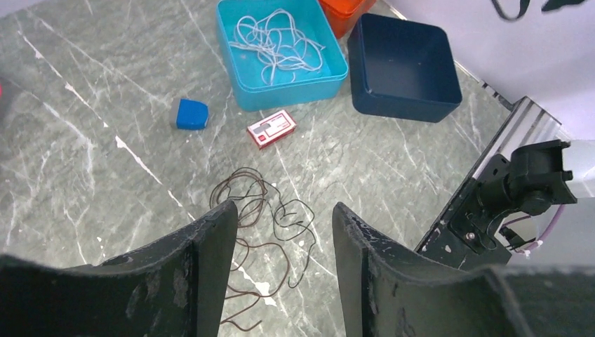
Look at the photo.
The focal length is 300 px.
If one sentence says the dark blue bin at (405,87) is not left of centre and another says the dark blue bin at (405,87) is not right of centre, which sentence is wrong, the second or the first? the second
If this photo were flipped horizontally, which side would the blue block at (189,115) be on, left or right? right
